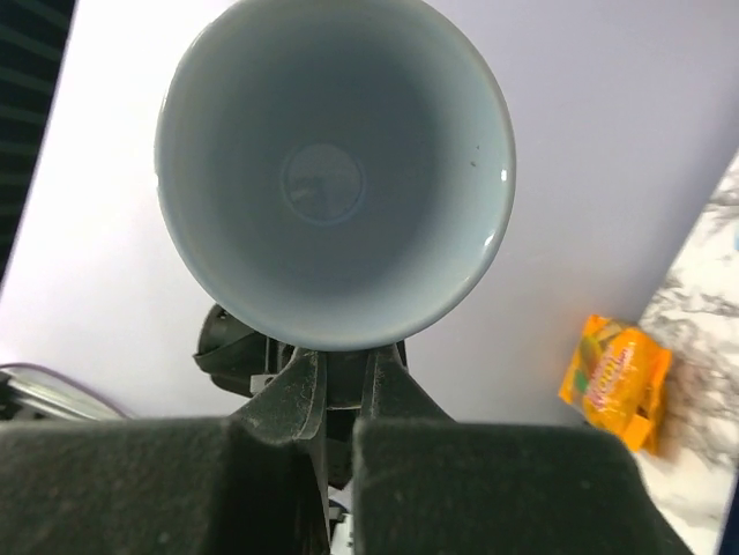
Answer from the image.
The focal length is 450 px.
(1) Tell me which of the spot at pixel (617, 304) and the spot at pixel (173, 132) is more distant from the lens.
Solution: spot at pixel (617, 304)
(2) When you look at this picture and think about how far things are from the camera, which would you say is nearer, the spot at pixel (698, 64) or the spot at pixel (334, 303)?
Solution: spot at pixel (334, 303)
(3) Let me know the depth of the spot at pixel (213, 317). Give it in mm. Leave out the unit.
Solution: 320
(4) From the camera, how far is the spot at pixel (612, 394) (mm)? Leave out the unit.
Solution: 532
(5) For this image, determine the depth of the spot at pixel (494, 116). Give it in mm. Leave out the unit.
Solution: 107
